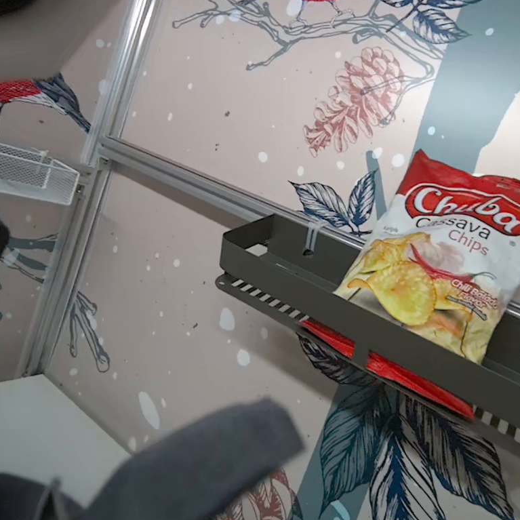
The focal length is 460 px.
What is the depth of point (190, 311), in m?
0.76
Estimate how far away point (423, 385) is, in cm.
42.8
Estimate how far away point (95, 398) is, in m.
0.84
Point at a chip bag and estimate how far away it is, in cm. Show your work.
Position in the image: (462, 232)
Endpoints: (388, 208), (519, 283)
Size in the image = √((519 - 388)² + (283 - 208)²) = 151 px
True size ≈ 15.9 cm
Distance from the camera = focal length · true size / size in the image = 460 · 15.9 / 151 = 48.4 cm
